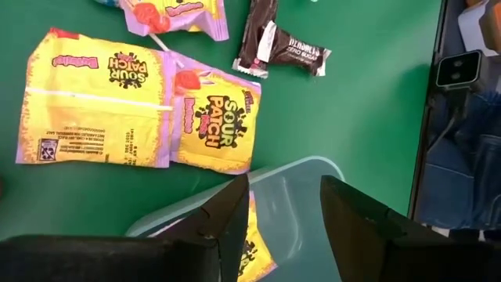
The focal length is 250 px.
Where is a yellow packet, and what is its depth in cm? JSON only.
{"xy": [95, 112], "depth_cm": 15.3}
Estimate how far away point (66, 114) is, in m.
0.147
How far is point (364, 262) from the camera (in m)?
0.069
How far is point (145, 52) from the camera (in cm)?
16.9
